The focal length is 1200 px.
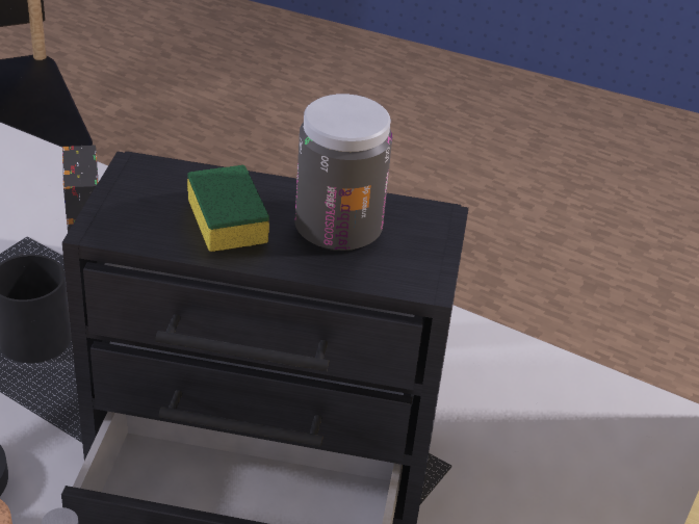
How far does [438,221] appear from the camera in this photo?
1.21 meters

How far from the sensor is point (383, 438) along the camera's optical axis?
3.977ft

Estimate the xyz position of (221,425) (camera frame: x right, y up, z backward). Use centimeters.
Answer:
(-12.7, -16.2, -119.1)

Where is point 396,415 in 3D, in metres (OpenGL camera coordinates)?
(0.047, -0.152, -1.189)

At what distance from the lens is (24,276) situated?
1.49 meters

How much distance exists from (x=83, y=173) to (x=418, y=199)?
1.559 feet

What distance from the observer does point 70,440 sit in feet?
4.54

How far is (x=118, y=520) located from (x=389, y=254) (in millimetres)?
380

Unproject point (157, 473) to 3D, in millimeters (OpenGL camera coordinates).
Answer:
(-211, -233, -1325)

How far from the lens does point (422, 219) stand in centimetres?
121.1

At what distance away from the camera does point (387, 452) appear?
1224 mm

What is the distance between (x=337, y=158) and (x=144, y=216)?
21.9cm

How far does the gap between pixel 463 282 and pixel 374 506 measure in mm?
1657

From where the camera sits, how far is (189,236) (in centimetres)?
116.4

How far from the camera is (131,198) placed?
47.48 inches

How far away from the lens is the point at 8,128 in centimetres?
187.3
